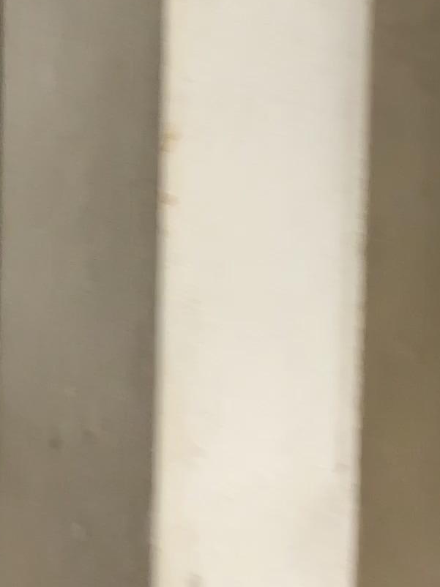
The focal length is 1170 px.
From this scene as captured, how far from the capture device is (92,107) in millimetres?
1032

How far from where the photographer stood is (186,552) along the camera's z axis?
0.99 metres

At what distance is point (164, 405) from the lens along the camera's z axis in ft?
3.18

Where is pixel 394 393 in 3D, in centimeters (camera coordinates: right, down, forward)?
(14, 8, 92)

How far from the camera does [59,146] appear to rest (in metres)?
1.13

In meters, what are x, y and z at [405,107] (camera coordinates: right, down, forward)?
(0.14, -0.14, 0.89)

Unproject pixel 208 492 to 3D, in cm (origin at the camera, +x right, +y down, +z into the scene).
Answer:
(-1, 16, 98)

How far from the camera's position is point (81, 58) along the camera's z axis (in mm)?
1132

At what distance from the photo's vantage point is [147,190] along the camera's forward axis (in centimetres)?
95

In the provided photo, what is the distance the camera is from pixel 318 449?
98 centimetres

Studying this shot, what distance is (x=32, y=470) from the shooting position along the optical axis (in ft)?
3.86

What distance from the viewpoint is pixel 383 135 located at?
0.89 meters
